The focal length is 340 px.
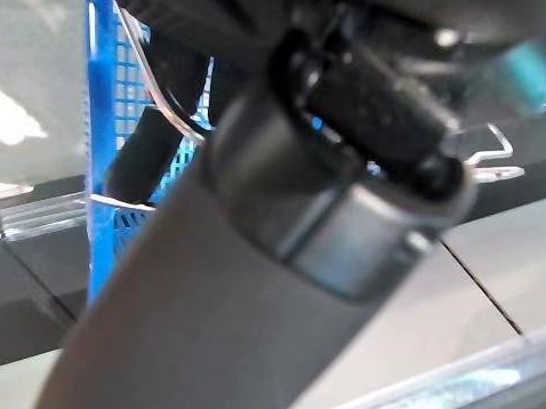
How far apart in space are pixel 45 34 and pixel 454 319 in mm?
840

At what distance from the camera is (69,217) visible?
0.571 metres

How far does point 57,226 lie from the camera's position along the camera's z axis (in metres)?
0.571

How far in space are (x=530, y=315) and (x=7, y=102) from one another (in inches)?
38.70

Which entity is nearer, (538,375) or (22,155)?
(538,375)

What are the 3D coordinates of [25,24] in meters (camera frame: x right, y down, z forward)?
(-0.344, -0.252, 0.507)

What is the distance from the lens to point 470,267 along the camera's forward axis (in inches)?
28.69

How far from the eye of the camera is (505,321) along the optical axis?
63.6 centimetres

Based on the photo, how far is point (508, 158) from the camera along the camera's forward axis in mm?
688

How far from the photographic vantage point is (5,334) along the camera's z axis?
26.87 inches

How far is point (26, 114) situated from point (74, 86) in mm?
91

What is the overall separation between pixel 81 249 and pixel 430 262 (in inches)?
26.94

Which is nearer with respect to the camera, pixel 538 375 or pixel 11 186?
pixel 538 375

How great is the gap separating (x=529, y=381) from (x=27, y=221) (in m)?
0.711

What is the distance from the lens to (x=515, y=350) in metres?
0.350

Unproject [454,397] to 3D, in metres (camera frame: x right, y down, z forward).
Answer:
(0.185, 0.198, 0.341)

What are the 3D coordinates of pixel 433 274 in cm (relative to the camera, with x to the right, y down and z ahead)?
(35.0, 15.4, 72.9)

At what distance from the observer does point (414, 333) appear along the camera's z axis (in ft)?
2.145

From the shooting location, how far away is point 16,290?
625 mm

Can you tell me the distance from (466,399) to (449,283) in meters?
0.408
